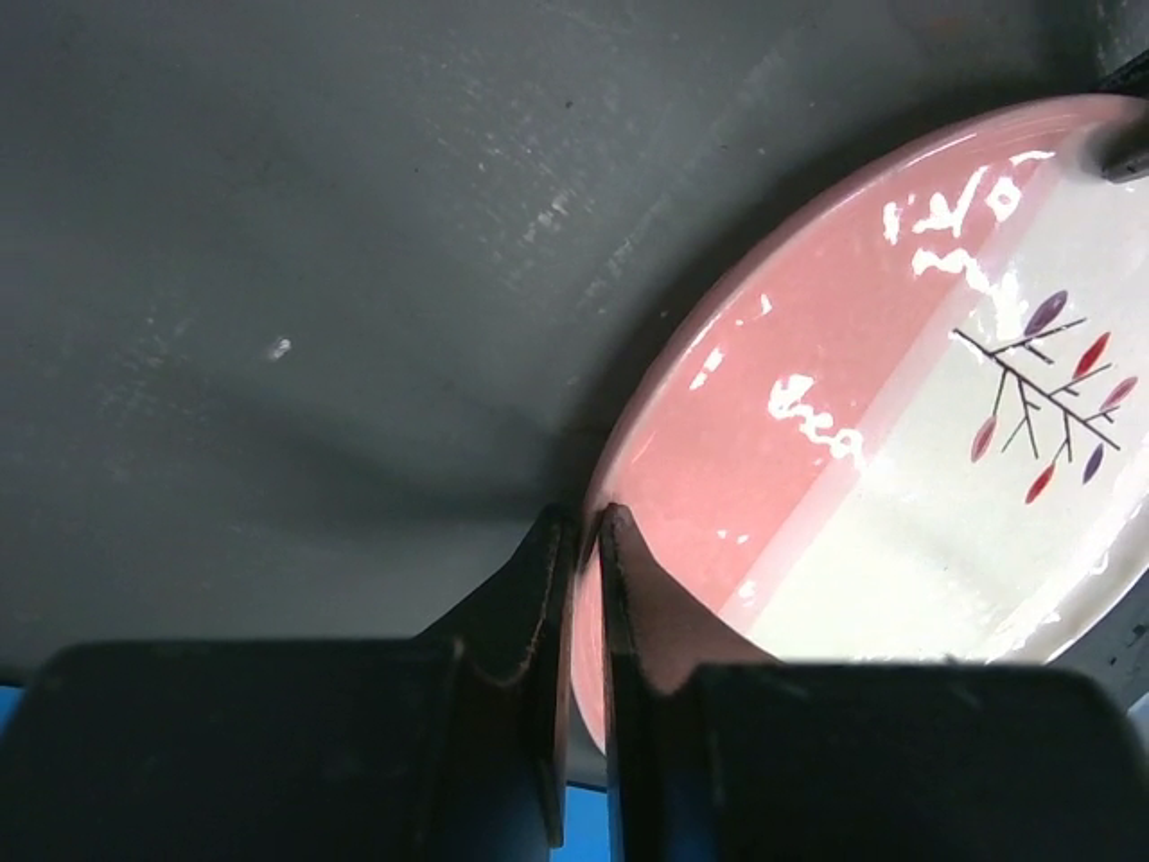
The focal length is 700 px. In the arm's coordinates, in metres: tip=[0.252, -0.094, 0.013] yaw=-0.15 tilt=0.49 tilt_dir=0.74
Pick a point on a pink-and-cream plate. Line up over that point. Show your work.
Pink-and-cream plate: at (880, 453)
Where the gripper would land: (584, 516)
Error right in the image ≈ 0.076 m
Error up in the image ≈ 0.001 m
Image right, in the arm's axes = (cos(yaw), sin(yaw)) = (cos(-0.15), sin(-0.15)) = (0.989, -0.149)
Image up, in the arm's axes = (-sin(yaw), cos(yaw)) = (0.149, 0.989)
Move = error right · image right + error up · image up = 0.076 · (0.989, -0.149) + 0.001 · (0.149, 0.989) = (0.075, -0.010) m
Target = tip + move = (0.252, -0.094) + (0.075, -0.010) = (0.327, -0.104) m
Length of the move = √(0.075² + (-0.010)²) = 0.076 m
Lined up before moving (within 0.02 m)? 0.076 ≥ 0.02, so no
